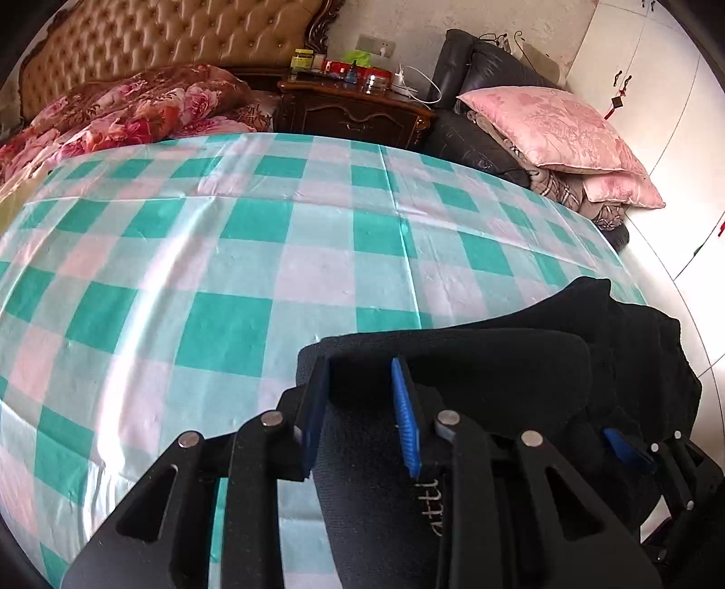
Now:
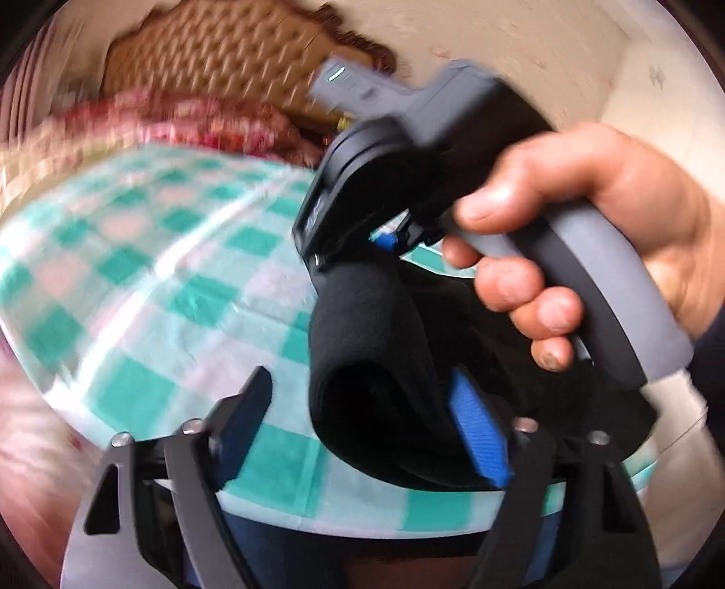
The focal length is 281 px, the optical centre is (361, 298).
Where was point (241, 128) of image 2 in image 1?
[174, 98]
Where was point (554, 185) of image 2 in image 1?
out of view
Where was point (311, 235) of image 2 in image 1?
moved
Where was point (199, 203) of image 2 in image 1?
[117, 258]
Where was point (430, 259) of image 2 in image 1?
[485, 252]
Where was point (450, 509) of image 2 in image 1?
out of view
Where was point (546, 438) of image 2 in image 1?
on the gripper
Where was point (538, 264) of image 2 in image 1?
out of view
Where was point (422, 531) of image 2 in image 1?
out of view
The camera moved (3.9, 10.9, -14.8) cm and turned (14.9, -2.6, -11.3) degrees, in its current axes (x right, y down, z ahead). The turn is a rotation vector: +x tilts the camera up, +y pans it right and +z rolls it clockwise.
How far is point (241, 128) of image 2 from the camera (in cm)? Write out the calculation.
Same point in image 1: (174, 98)
Lens distortion: too large to triangulate
Depth ≈ 77.2 cm
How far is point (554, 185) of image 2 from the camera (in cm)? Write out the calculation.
Same point in image 1: out of view, so can't triangulate
Depth ≈ 6.5 cm
